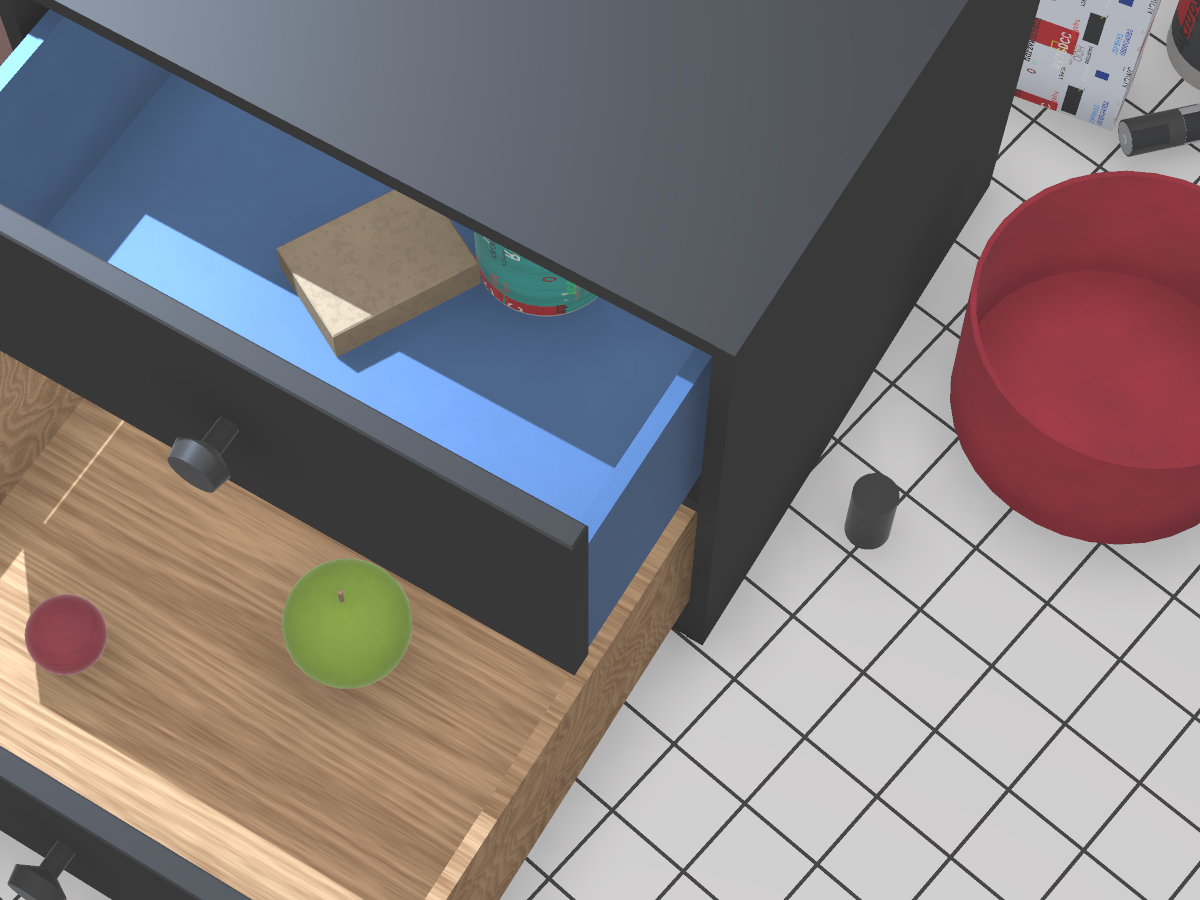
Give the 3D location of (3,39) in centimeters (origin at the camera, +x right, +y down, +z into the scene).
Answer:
(-56.7, -39.0, 231.2)

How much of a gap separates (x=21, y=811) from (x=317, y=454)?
0.232 meters

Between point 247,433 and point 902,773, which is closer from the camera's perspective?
point 247,433

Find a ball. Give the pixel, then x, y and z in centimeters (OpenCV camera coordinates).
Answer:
(65, 634), at (-25.9, 8.9, 118.0)

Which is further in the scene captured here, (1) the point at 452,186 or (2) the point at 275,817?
(2) the point at 275,817

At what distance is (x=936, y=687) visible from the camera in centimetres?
122.4

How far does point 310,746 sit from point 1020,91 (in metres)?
0.546

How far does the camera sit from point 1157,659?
1.231 m

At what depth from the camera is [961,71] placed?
3.616ft

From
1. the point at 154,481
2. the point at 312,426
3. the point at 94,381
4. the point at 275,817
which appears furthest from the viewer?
the point at 154,481

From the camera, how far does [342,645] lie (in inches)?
45.76

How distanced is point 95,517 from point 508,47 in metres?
0.376

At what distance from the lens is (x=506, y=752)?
1194mm

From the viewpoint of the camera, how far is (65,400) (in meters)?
1.262

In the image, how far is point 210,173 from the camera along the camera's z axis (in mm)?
1167

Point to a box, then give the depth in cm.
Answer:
(377, 268), 112.0 cm

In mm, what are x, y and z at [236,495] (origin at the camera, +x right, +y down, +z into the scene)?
(-188, 23, 1255)

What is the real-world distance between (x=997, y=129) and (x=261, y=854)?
53.2cm

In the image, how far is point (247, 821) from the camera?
117.8 cm
